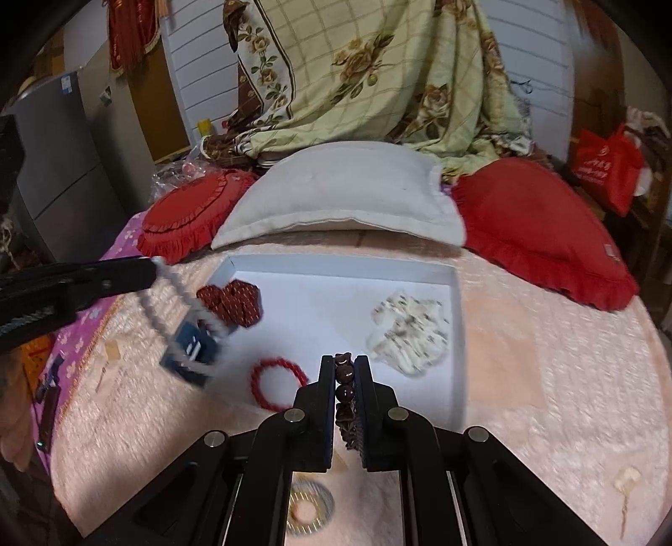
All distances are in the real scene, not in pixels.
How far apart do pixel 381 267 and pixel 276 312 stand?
5.81 inches

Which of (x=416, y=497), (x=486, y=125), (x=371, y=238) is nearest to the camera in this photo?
(x=416, y=497)

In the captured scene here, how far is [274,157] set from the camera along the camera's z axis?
0.73m

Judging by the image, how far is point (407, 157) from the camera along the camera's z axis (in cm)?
41.3

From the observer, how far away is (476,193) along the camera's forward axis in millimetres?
391

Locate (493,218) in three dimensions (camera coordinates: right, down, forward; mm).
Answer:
(247, -127, 346)

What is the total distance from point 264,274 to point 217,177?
1.142 feet

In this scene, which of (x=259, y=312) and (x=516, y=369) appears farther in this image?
(x=259, y=312)

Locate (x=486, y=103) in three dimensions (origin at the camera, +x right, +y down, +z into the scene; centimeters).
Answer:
(48.7, -63.7, 56.1)

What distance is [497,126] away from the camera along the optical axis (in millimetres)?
604

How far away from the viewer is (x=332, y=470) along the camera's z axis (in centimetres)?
19.3

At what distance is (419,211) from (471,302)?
0.14m

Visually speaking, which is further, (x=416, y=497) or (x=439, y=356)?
(x=439, y=356)

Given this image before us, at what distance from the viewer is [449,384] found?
23.2cm

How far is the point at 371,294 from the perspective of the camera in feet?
1.07

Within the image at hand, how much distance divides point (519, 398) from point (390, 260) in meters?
0.23

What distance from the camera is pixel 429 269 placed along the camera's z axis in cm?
31.2

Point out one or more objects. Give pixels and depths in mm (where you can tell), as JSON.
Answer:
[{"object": "red bracelet", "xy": [276, 388]}, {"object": "string", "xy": [176, 289]}, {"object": "pink blanket", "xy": [545, 377], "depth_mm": 208}, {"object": "blue tag", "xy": [188, 346], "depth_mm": 266}, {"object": "white tray", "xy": [345, 263], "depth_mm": 342}, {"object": "dark bead bracelet", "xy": [345, 377]}]
